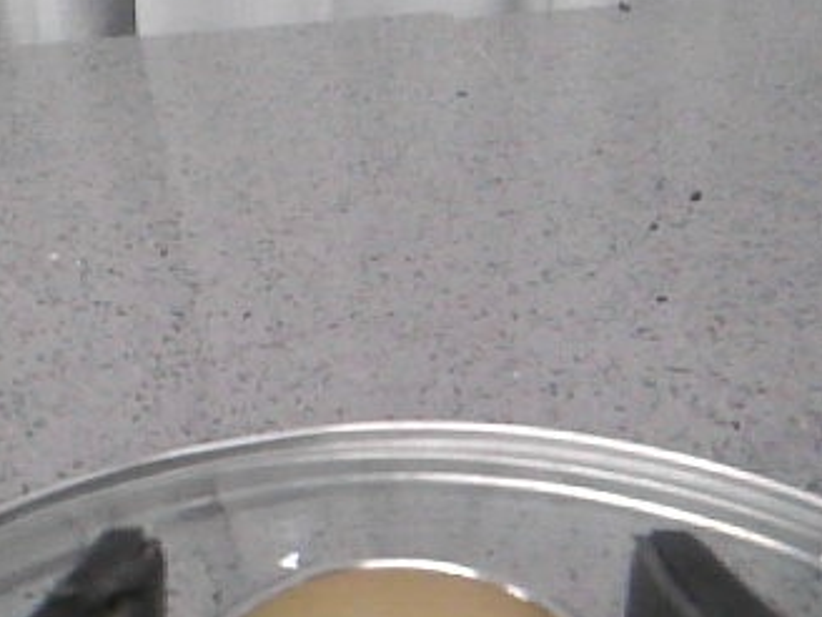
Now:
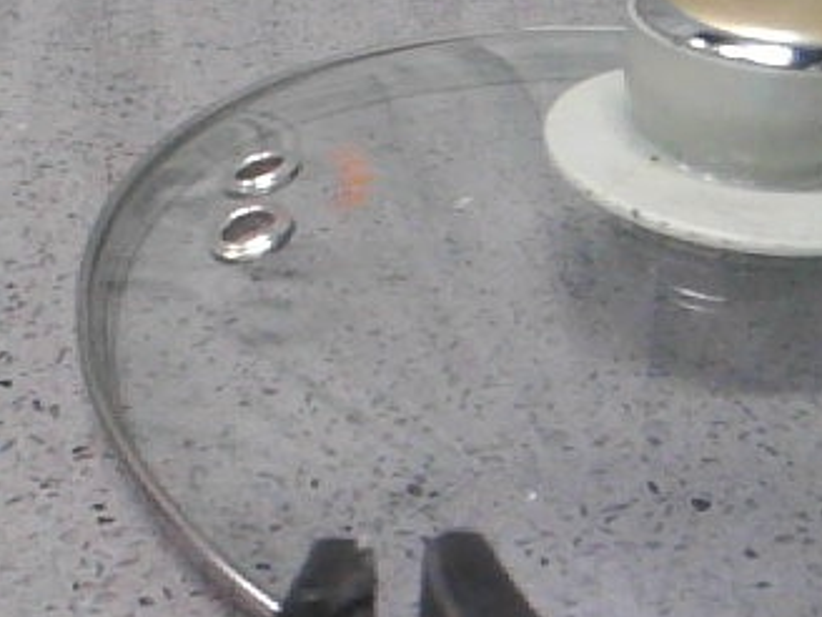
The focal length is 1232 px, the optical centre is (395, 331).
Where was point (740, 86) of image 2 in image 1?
out of view
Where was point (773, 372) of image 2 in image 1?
out of view
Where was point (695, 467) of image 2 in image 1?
out of view
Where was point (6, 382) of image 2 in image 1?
out of view
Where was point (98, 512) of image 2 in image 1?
out of view
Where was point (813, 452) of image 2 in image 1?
out of view
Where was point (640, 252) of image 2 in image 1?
out of view
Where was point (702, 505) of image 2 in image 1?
out of view
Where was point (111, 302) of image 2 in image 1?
out of view
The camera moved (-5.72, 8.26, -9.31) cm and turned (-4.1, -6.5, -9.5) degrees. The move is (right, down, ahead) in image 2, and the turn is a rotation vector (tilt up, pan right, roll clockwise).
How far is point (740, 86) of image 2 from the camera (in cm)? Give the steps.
Same point in image 1: out of view, so can't triangulate
Estimated depth ≈ 20.3 cm
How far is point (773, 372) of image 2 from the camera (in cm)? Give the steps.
Same point in image 1: out of view, so can't triangulate
Estimated depth ≈ 23.0 cm
